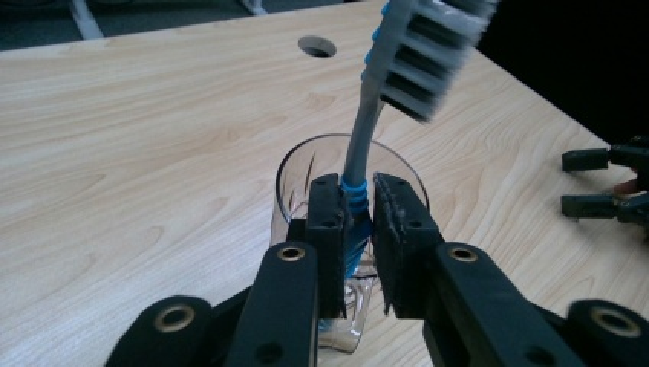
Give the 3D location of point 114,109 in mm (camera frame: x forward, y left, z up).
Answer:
(287, 183, 65)

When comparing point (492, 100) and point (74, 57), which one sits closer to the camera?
point (74, 57)

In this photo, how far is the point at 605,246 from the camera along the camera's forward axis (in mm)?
318

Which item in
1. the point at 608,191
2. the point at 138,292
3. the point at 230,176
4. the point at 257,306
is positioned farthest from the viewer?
the point at 608,191

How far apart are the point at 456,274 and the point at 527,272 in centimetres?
26.5

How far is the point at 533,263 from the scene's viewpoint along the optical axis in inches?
11.26

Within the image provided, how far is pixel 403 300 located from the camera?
3.18 inches

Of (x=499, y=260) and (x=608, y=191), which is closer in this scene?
(x=499, y=260)

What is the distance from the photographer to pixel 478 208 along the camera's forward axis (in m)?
0.311

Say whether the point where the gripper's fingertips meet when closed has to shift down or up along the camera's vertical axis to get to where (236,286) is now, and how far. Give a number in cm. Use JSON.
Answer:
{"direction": "down", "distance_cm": 6.1}

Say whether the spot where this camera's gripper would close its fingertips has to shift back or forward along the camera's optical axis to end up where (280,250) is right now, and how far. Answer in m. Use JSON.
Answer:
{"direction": "back", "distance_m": 0.040}

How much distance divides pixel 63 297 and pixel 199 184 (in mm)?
110

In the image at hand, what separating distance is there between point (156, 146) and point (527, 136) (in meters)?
0.407

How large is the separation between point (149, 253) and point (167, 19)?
61.30 inches

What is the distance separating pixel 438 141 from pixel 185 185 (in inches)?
10.07

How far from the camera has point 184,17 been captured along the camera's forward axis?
1486 mm

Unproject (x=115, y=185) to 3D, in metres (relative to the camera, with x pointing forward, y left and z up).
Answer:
(0.245, 0.155, -0.001)

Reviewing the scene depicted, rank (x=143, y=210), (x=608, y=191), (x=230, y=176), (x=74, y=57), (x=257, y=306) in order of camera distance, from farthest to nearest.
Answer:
(x=608, y=191), (x=74, y=57), (x=230, y=176), (x=143, y=210), (x=257, y=306)

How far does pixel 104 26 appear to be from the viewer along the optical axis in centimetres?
132.1

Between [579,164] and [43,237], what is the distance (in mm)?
488

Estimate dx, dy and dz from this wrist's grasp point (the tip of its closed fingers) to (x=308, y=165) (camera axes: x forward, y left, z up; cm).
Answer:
(7.1, 1.9, 1.7)

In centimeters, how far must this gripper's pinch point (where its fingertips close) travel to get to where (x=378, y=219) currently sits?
1.7

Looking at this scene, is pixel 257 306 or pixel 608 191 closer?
pixel 257 306

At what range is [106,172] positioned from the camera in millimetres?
250

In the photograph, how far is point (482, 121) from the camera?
0.400 metres

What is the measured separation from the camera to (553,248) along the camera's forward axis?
30.2 cm

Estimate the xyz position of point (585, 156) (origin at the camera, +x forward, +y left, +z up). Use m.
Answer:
(0.356, -0.282, 0.029)
